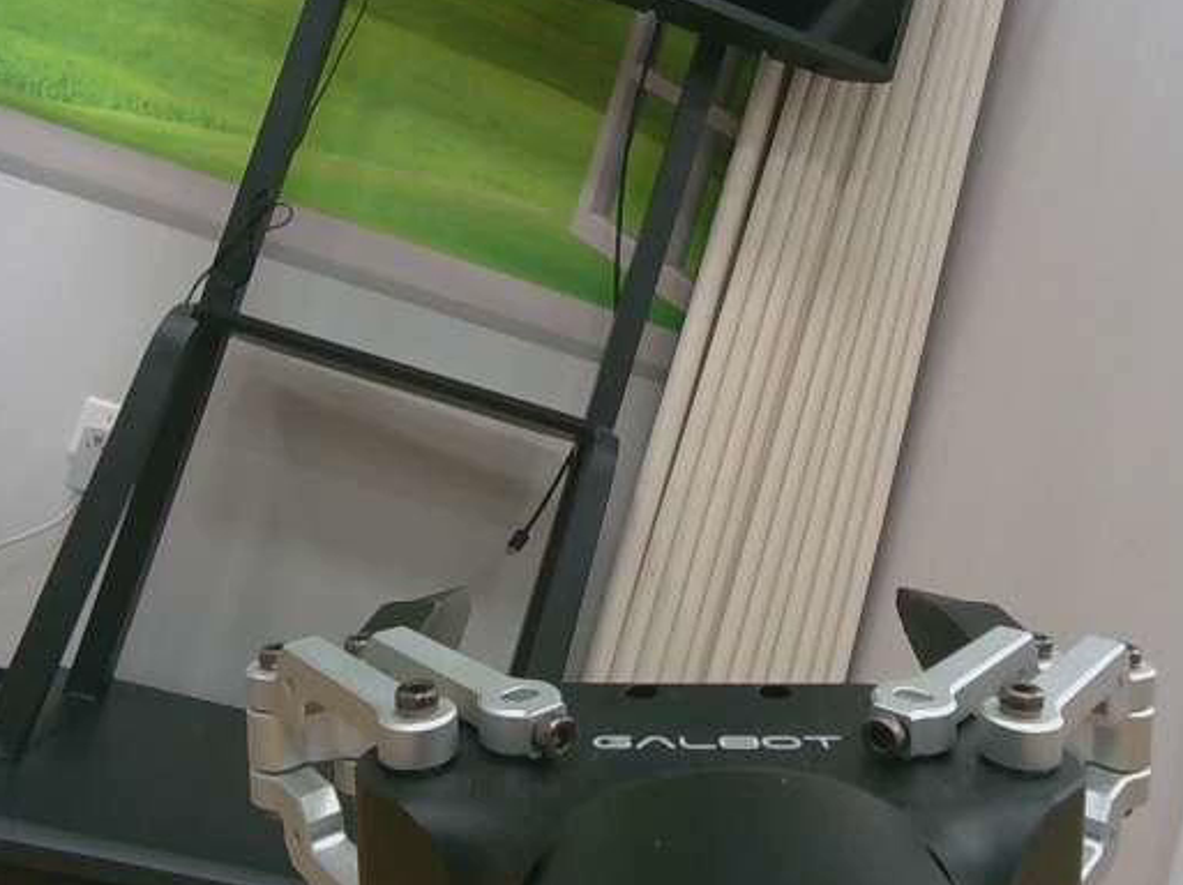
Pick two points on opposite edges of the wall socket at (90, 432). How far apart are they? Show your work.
Actual span ≈ 12.3 cm
Edges: (69, 486), (105, 398)
Span in pixels = √((105 − 69)² + (486 − 398)²) = 95 px
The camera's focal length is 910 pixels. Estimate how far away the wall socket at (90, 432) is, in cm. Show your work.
Depth = focal length × actual span ÷ span in pixels = 910 × 12.3 ÷ 95 = 117.8 cm
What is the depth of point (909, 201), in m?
1.34
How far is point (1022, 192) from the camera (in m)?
1.28
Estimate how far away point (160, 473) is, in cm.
111.3
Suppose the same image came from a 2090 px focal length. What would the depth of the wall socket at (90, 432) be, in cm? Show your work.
Depth = focal length × actual span ÷ span in pixels = 2090 × 12.3 ÷ 95 = 270.6 cm
